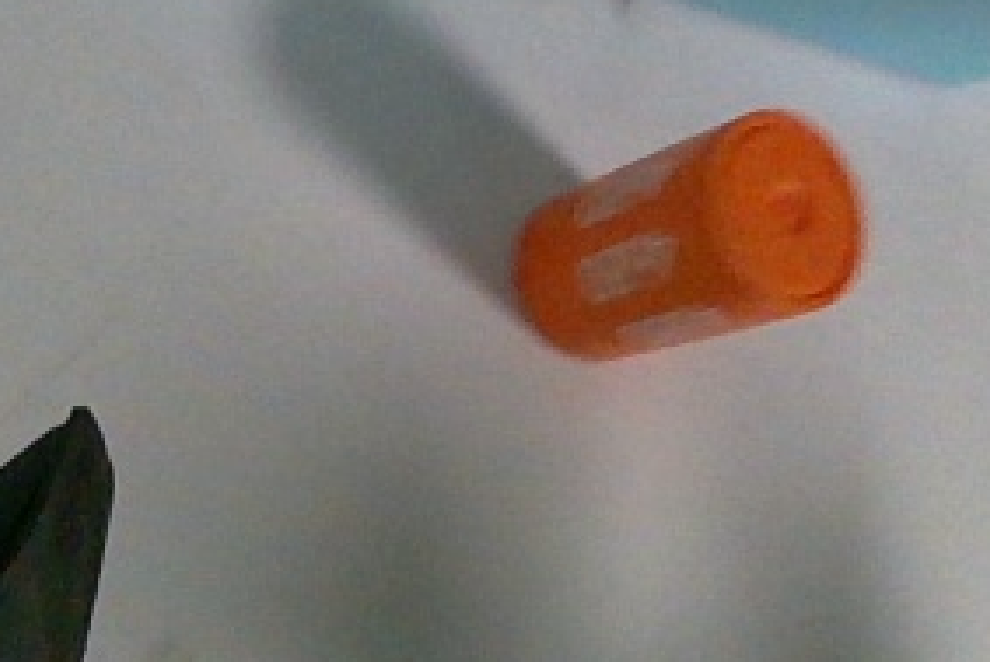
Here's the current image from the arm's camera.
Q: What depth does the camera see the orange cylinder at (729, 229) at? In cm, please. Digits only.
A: 29.0
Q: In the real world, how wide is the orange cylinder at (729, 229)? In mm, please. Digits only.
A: 41
